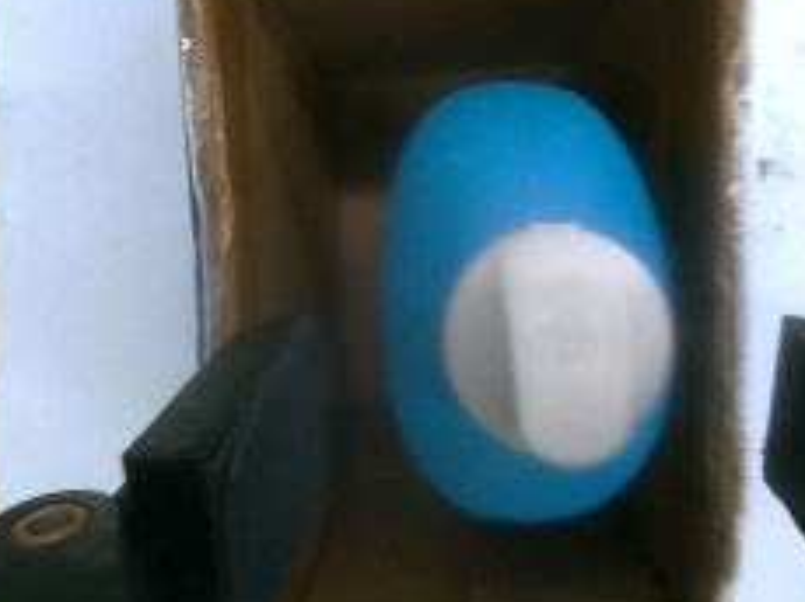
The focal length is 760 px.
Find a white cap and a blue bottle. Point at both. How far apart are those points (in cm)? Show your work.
White cap: at (558, 327), depth ≈ 11.9 cm
Blue bottle: at (526, 267), depth ≈ 12.1 cm
Offset in the image plane ≈ 1.1 cm
Depth offset = 12.1 - 11.9 = 0.2 cm
Total distance = √(offset in the image plane² + depth offset²) = √(1.1² + 0.2²) = 1.1 cm
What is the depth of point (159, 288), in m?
0.304
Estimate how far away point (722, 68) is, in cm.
13.8
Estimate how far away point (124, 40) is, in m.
0.298
